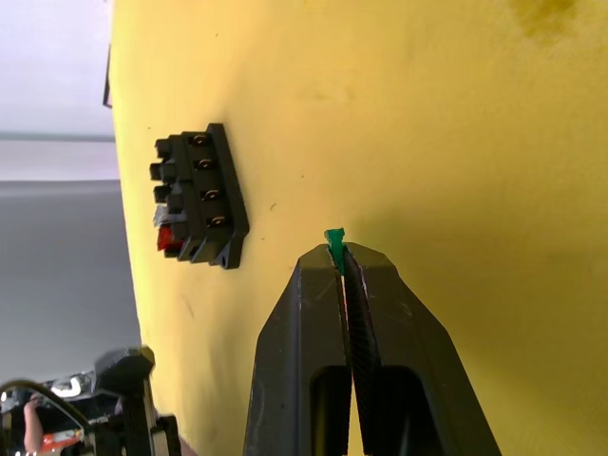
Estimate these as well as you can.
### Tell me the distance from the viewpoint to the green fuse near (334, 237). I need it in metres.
approx. 0.102 metres

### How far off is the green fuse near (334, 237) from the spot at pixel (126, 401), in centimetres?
approx. 19.6 centimetres

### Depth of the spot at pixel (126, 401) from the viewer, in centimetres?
approx. 22.2 centimetres

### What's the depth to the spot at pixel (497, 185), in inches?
approx. 2.9 inches

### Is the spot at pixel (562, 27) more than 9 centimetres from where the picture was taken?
no

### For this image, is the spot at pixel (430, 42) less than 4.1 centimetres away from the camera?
no

